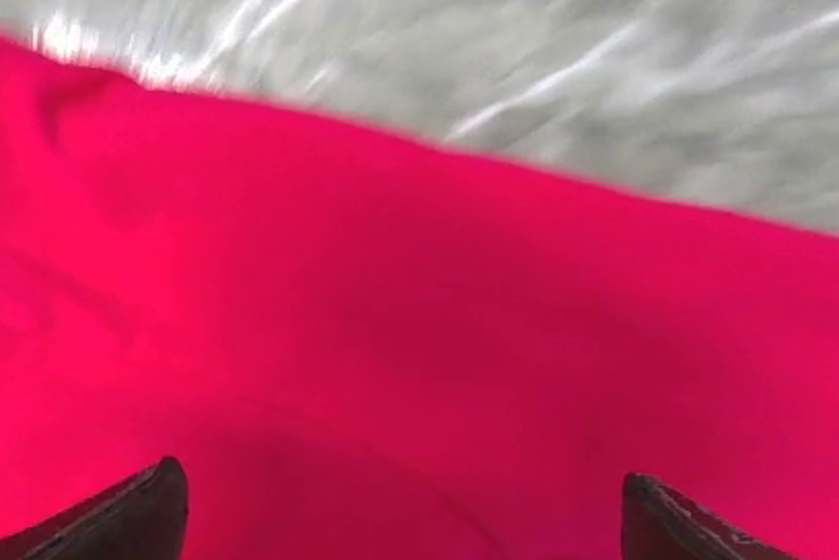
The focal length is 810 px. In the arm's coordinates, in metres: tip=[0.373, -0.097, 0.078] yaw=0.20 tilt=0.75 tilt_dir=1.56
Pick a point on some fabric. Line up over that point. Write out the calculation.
Fabric: at (406, 355)
Going straight down, the gripper lands at: (371, 431)
Gap right in the image ≈ 0.009 m
Gap up in the image ≈ 0.019 m
Image right, in the arm's axes = (cos(yaw), sin(yaw)) = (cos(0.20), sin(0.20)) = (0.980, 0.199)
Image up, in the arm's axes = (-sin(yaw), cos(yaw)) = (-0.199, 0.980)
Move = gap right * image right + gap up * image up = 0.009 * (0.980, 0.199) + 0.019 * (-0.199, 0.980) = (0.005, 0.020) m
Goal = tip + move = (0.373, -0.097) + (0.005, 0.020) = (0.378, -0.077) m
Length of the move = sqrt(0.005^2 + 0.020^2) = 0.021 m
Lined up already (within 0.02 m)? 0.021 >= 0.02, so no
